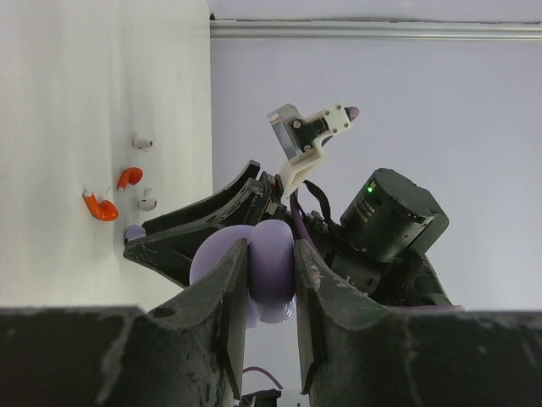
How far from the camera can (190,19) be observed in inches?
21.12

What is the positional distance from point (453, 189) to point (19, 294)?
0.891 meters

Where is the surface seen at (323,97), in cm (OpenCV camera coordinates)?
(11.7, -25.6, 80.7)

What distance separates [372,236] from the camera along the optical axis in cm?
25.0

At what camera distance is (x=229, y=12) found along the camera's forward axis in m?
0.743

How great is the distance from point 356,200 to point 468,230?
2.397 ft

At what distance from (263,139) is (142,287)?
0.551m

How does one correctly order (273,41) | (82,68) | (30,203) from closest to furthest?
(30,203) → (82,68) → (273,41)

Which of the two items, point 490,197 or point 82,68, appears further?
point 490,197

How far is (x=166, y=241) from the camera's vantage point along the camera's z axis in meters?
0.253

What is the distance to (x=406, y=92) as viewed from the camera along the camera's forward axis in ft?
2.668

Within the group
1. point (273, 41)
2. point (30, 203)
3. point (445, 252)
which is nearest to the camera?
point (30, 203)

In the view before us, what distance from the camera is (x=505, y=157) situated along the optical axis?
83.5 cm

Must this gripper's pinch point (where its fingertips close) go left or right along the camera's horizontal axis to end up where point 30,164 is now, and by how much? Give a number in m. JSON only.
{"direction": "left", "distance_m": 0.124}

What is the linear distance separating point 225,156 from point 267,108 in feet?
0.508

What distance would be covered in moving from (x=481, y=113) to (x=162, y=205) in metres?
0.817

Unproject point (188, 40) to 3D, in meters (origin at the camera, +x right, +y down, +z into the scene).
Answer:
(-0.141, -0.261, 0.528)

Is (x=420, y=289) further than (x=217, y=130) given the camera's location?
No

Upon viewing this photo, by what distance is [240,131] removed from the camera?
2.642 ft

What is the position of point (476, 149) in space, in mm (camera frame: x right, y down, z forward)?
(508, -135, 830)

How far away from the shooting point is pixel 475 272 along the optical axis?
33.55 inches

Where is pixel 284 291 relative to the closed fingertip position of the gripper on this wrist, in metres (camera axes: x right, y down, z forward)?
(0.006, 0.016, -0.016)

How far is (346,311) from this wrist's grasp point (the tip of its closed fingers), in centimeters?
7.9

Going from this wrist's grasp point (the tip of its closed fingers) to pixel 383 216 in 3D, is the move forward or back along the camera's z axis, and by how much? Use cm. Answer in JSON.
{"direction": "forward", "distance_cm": 9.1}

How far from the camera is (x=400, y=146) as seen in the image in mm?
822

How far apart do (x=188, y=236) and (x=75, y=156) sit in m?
0.093
